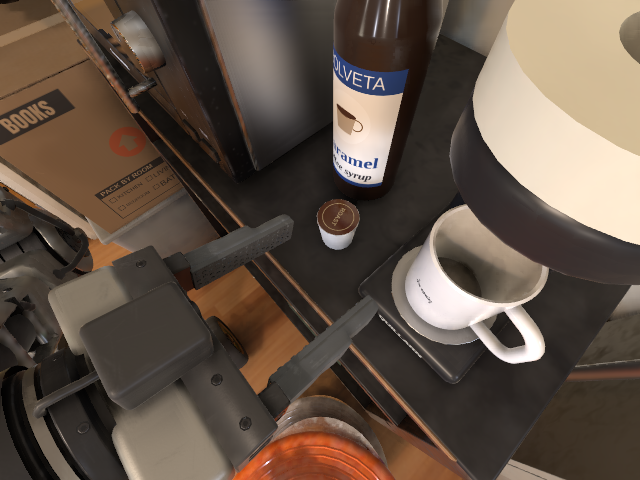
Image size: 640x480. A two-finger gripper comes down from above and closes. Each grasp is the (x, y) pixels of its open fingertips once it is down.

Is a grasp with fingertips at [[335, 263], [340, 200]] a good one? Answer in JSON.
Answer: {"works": false, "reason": "blocked"}

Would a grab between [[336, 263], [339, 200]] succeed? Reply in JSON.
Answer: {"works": false, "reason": "blocked"}

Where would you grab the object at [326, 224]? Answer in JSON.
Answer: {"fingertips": [[308, 230], [367, 232]]}

